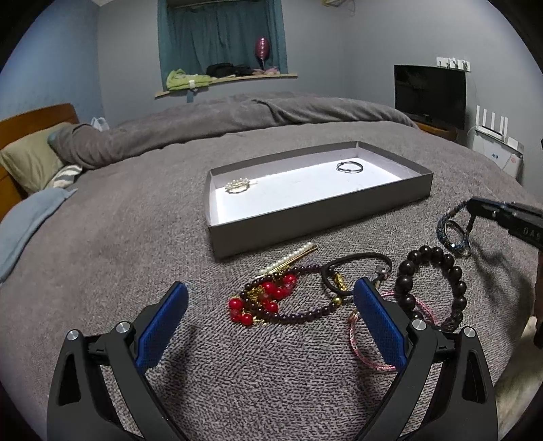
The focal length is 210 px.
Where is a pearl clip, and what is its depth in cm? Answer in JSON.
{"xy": [238, 186], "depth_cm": 33.0}
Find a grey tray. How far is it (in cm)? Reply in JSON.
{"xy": [305, 222], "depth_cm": 19.3}
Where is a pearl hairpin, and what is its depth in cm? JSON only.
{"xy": [288, 260], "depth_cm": 17.5}
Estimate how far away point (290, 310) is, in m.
0.134
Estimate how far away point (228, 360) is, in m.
0.105
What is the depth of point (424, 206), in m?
0.215
